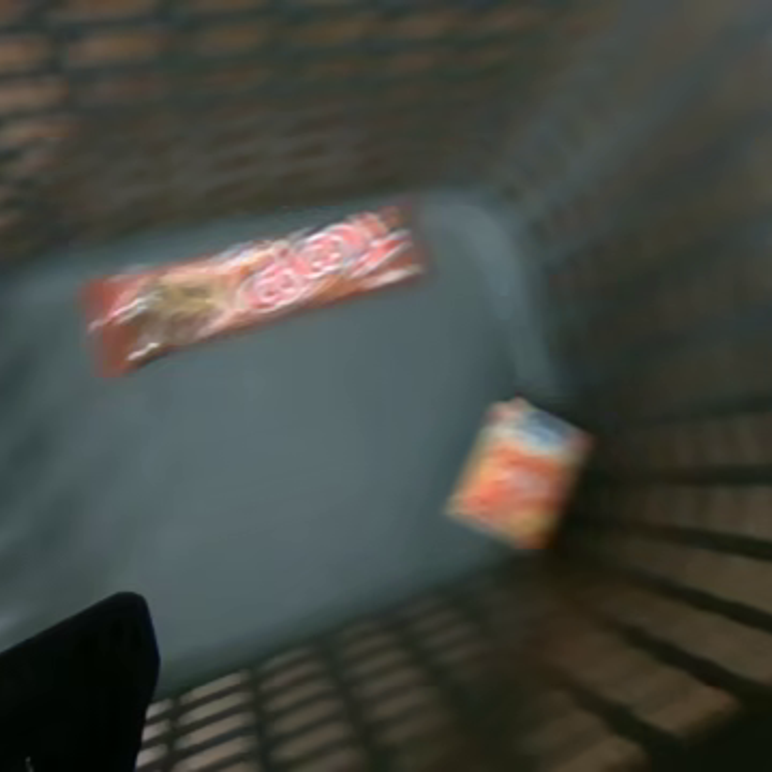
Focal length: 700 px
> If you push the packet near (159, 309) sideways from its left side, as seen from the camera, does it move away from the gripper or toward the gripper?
toward the gripper
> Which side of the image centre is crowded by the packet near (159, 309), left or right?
left
